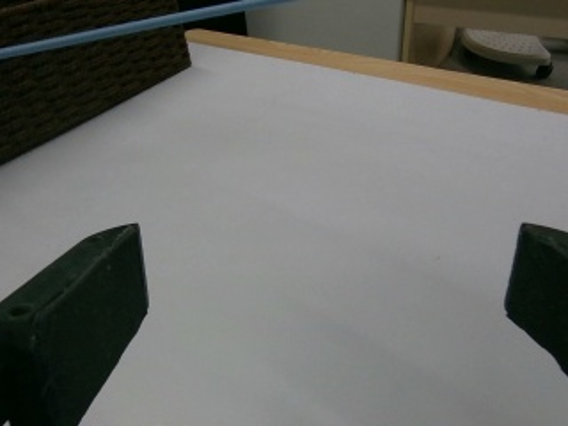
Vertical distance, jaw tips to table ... 116 mm
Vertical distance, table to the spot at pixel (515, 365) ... 0 mm
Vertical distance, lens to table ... 198 mm
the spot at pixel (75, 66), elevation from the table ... 60 mm
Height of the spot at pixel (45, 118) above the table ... 24 mm
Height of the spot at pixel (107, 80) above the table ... 32 mm
